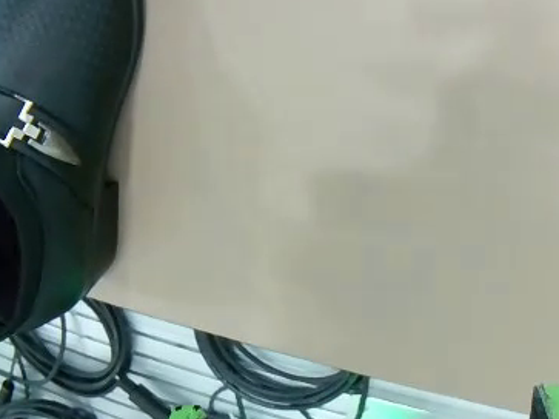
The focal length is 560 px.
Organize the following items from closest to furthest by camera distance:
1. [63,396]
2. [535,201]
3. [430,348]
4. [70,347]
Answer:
1. [535,201]
2. [430,348]
3. [70,347]
4. [63,396]

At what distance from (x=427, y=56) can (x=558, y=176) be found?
84 millimetres

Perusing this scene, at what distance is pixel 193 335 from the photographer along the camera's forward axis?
1.819 ft

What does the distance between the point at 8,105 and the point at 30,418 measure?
603 mm

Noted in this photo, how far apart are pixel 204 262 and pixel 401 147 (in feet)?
0.45

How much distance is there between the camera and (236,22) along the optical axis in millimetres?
268

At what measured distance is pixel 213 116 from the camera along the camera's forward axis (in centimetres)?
29.1

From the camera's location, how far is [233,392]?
560 mm

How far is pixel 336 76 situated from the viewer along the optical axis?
0.26 meters

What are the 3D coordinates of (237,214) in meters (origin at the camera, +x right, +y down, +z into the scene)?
(-0.023, 0.003, 0.309)

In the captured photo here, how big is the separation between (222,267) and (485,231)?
0.495 feet

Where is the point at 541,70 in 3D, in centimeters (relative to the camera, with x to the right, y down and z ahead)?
(11.5, -6.6, 22.8)

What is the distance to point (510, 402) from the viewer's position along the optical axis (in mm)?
297

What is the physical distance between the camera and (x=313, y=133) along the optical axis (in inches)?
10.90

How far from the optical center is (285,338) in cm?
33.2

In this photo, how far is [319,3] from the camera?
25.2 cm

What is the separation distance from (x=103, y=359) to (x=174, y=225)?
0.36 m

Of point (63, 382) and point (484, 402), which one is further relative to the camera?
point (63, 382)

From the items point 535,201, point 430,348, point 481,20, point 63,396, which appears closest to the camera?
point 481,20

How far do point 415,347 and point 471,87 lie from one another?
0.15 meters

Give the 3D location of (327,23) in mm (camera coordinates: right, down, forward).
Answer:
(20, -88, 254)

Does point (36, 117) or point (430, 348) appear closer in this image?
point (36, 117)

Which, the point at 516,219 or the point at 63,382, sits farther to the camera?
the point at 63,382
